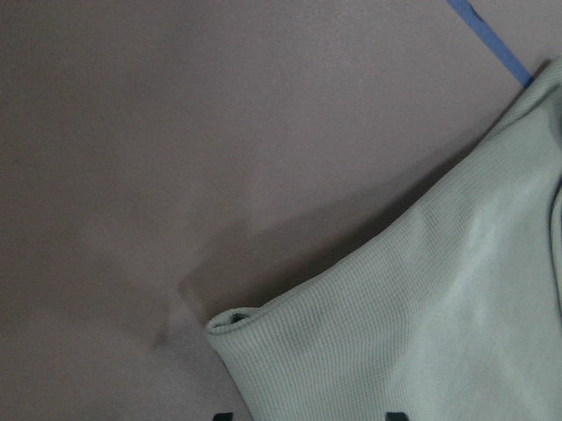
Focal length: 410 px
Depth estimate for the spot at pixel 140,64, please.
6.1 inches
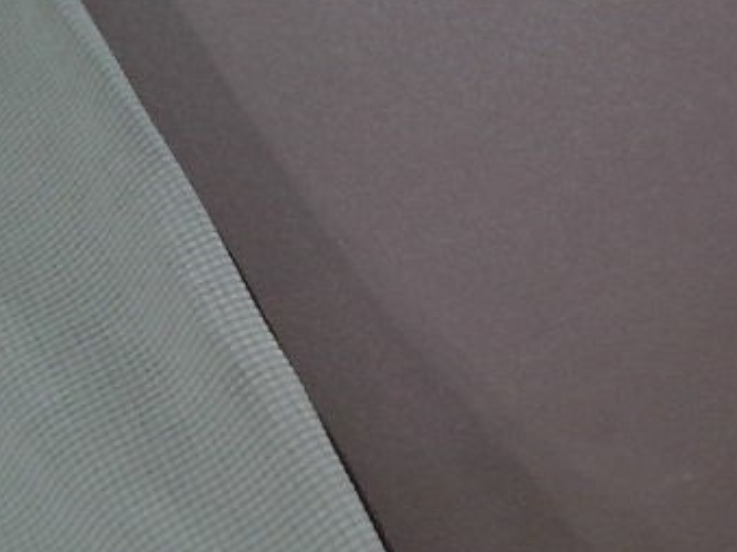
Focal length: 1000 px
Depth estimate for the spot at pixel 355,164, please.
8.5 inches
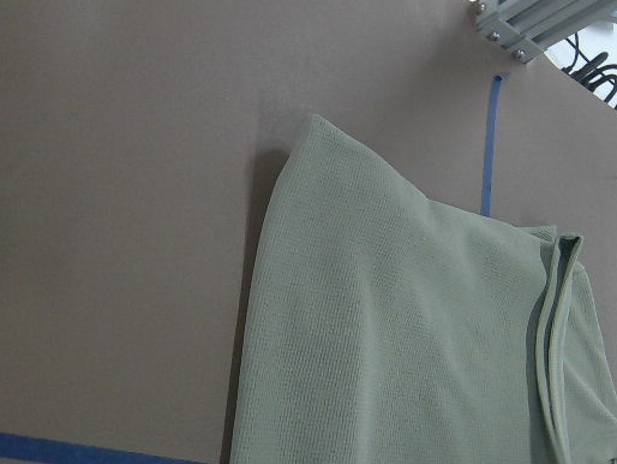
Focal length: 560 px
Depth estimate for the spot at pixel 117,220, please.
11.1 inches
